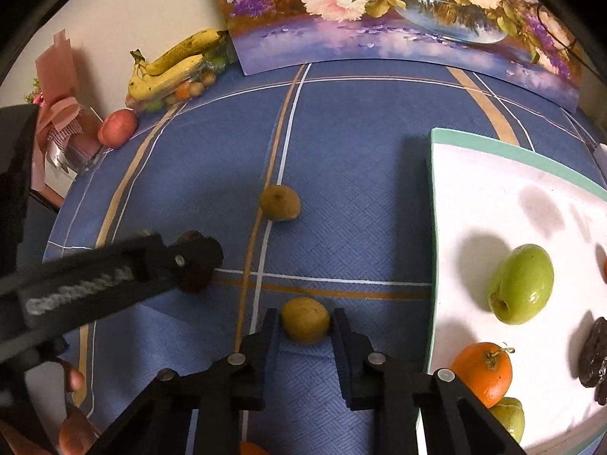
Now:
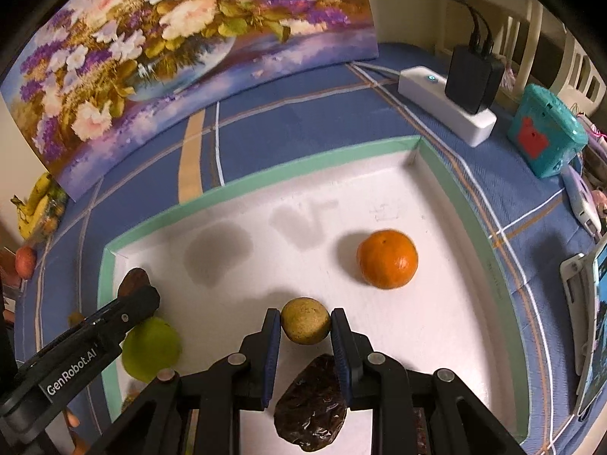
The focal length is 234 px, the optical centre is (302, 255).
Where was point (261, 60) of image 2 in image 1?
[515, 65]
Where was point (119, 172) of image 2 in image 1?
[354, 67]
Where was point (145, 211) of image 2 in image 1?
[447, 123]
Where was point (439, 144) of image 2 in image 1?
out of view
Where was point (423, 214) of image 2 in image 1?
out of view
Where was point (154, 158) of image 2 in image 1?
[423, 79]
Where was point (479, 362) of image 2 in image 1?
out of view
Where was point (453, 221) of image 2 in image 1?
out of view
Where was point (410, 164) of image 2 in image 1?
out of view
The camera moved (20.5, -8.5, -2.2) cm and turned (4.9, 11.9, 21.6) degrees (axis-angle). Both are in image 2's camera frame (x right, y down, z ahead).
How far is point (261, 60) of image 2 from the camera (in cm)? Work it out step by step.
In image 1: (515, 65)
Lens distortion: too large to triangulate
Depth by eye ~ 22.3 cm
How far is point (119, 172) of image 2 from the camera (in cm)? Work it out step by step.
In image 1: (354, 67)
Lens distortion: too large to triangulate
Depth by eye ~ 25.1 cm
